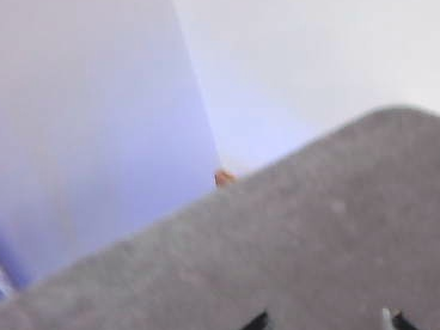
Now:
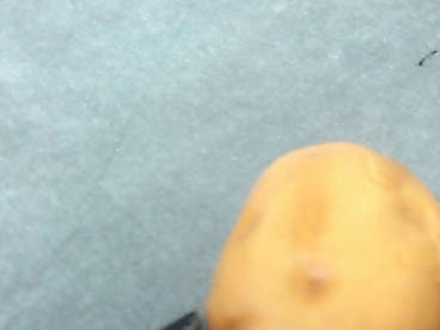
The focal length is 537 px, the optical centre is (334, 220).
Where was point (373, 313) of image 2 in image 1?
out of view
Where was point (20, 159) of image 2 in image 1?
out of view
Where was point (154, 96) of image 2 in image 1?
out of view
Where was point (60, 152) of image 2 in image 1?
out of view
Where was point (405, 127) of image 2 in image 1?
out of view
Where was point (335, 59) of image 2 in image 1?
out of view
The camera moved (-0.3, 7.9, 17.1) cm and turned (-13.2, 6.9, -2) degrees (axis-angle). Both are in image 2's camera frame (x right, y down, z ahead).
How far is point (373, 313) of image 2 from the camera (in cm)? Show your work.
Same point in image 1: out of view, so can't triangulate
Depth by eye ≈ 11.0 cm
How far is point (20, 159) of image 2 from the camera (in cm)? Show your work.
Same point in image 1: out of view, so can't triangulate
Depth by eye ≈ 21.3 cm
